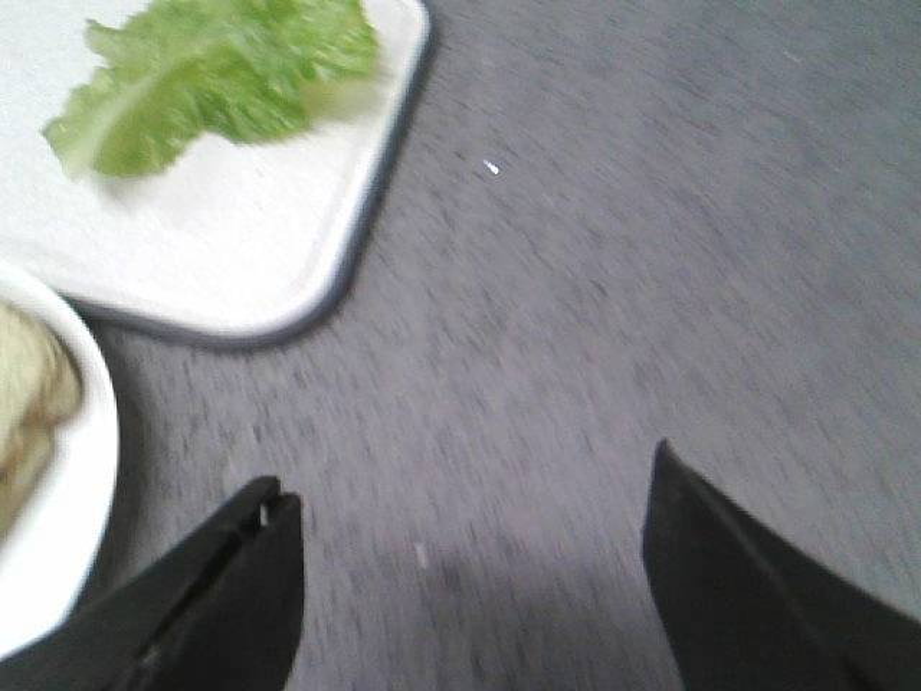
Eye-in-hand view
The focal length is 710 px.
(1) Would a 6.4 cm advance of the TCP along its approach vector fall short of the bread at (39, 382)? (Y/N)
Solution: Y
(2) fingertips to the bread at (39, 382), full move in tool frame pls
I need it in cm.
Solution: It's 14.3 cm left, 3.0 cm down and 11.9 cm forward.
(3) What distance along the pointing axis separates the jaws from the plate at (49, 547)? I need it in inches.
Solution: 3.4 in more.
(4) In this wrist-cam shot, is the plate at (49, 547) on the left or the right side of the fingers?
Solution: Left!
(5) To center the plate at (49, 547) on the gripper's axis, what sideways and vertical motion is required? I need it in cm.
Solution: You'd move 13.1 cm left and 7.2 cm down.
